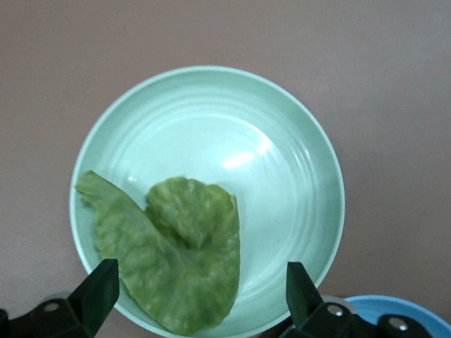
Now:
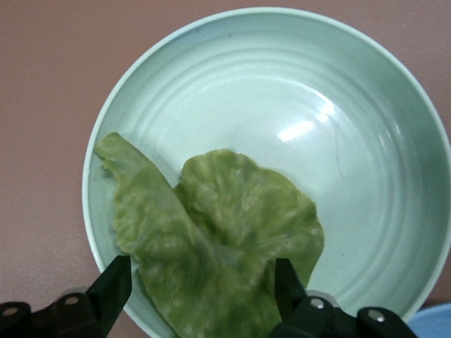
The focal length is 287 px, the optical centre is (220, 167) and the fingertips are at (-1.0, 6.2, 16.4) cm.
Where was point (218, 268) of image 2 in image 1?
[184, 267]
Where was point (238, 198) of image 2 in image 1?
[194, 211]
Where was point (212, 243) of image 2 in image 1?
[178, 249]
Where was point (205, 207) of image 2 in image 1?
[169, 222]
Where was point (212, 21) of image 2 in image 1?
[161, 79]
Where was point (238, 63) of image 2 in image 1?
[184, 106]
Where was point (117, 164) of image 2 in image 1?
[95, 196]
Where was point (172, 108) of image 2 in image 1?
[136, 144]
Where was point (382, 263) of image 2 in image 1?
[299, 255]
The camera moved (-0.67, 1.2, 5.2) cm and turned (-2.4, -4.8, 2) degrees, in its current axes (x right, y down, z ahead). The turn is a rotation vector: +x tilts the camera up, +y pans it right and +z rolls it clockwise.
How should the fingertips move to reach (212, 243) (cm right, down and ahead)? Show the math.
Same point in image 1: (178, 249)
Lens distortion: small
Without the rotation = (178, 249) rotated by (2.4, 4.8, -2) degrees = (205, 236)
Disparity in x = 205 - 212 = -7 px, too small to triangulate
Estimated depth ≈ 15.7 cm
Right of the camera = (x - centre x) · depth / focal length = (212 - 220) · 15.7 / 287 = -0.4 cm
Down from the camera = (y - centre y) · depth / focal length = (243 - 167) · 15.7 / 287 = 4.2 cm
Offset = (right, down, depth) - fingertips = (-0.4, 4.2, 15.7) - (-1.0, 6.2, 16.4) = (0.6, -2.0, -0.7) cm
Between the fingers? no
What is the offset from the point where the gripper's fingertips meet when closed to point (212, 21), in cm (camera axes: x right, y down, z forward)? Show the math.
Same point in image 1: (161, 79)
Lens distortion: small
Without the rotation = (161, 79) rotated by (2.4, 4.8, -2) degrees = (182, 69)
Disparity in y = 69 - 21 = 48 px
Pixels from centre = 69 - 167 = -98 px
Depth = (focal length · move down - pixels from centre · move ahead) / disparity = (287 · 1.2 - (-98) · 5.2) / 48 = (344.4 - (-509.6)) / 48 = 854 / 48 = 17.8 cm
Right of the camera = (x - centre x) · depth / focal length = (212 - 220) · 17.8 / 287 = -0.5 cm
Down from the camera = (y - centre y) · depth / focal length = (21 - 167) · 17.8 / 287 = -9.1 cm
Offset = (right, down, depth) - fingertips = (-0.5, -9.1, 17.8) - (-1.0, 6.2, 16.4) = (0.5, -15.3, 1.4) cm
Between the fingers? no
